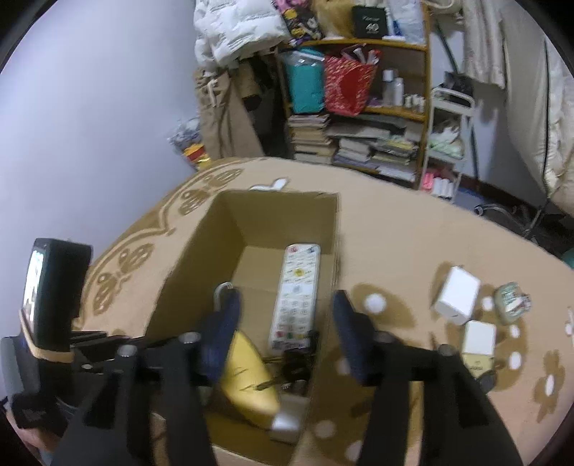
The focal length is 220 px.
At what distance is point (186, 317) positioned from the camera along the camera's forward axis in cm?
20.4

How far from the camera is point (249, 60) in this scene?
837 mm

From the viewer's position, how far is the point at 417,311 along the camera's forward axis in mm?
229

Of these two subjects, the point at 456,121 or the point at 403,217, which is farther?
the point at 456,121

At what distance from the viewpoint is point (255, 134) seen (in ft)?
3.503

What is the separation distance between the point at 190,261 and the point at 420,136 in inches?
41.26

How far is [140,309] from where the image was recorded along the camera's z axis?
11.22 inches

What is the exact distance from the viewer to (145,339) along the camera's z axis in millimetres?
148

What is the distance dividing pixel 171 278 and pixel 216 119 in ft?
3.431

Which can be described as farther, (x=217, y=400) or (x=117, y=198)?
(x=117, y=198)

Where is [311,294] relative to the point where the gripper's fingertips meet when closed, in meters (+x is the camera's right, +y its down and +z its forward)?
(0.028, 0.028, 0.115)

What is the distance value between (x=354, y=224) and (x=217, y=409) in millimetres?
323

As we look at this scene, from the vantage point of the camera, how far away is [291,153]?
1161 millimetres

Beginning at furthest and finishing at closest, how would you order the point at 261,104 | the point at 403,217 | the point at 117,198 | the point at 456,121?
the point at 261,104 > the point at 117,198 > the point at 456,121 > the point at 403,217

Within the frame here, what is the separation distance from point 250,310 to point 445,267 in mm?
281

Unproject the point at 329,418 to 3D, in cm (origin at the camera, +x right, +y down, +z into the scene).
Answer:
(4.5, 18.8, 17.0)

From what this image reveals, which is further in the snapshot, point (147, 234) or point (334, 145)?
point (334, 145)

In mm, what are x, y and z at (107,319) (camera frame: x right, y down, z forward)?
(-314, 144, 275)

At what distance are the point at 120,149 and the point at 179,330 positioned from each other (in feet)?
3.696

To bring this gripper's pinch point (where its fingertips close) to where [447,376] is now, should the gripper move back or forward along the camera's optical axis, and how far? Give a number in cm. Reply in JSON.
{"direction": "back", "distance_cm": 8.2}

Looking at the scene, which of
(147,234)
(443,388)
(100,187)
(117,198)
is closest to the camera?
(443,388)

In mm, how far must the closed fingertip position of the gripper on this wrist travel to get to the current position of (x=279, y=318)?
118

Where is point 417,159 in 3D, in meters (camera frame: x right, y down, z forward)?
(0.620, -0.370, 0.863)

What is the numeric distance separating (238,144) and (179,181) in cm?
43.0

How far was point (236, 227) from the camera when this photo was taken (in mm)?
294

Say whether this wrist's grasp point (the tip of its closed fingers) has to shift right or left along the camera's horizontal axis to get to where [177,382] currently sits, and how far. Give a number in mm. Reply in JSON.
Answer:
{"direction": "left", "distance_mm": 35}

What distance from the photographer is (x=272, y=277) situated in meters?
0.288
